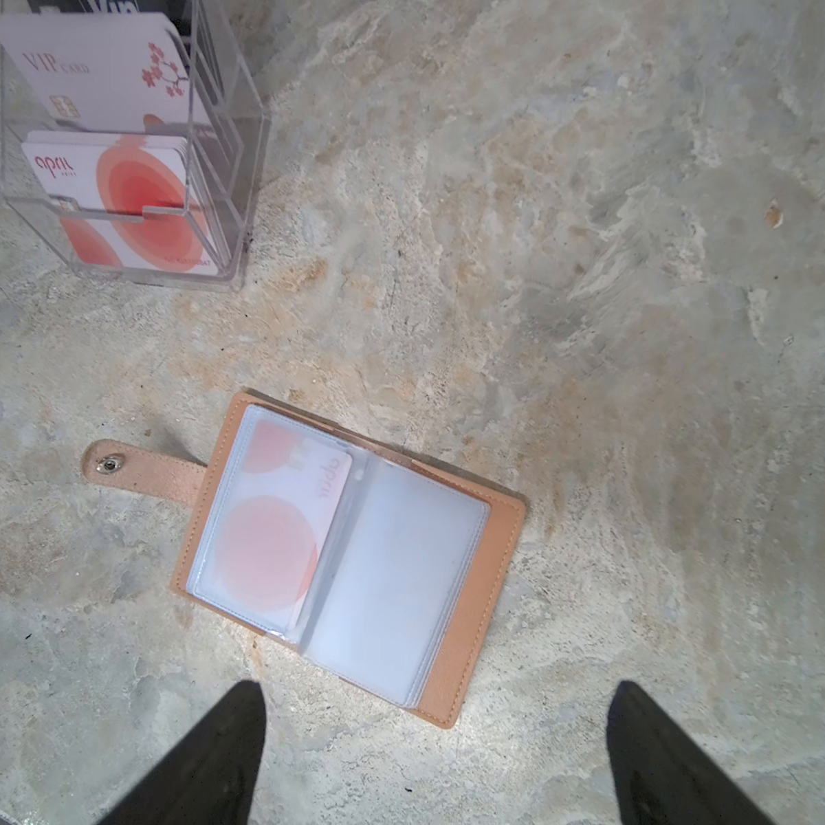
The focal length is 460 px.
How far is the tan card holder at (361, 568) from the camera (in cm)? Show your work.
Real size ≈ 21.3 cm
Edges: (85, 453), (490, 616)
Size in the image = √((490 − 85)² + (616 − 453)²) = 437 px
Depth = focal length × real size ÷ size in the image = 460 × 21.3 ÷ 437 = 22.4 cm
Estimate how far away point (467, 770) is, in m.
0.219
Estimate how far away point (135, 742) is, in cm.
24.5
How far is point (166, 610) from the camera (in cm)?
24.8
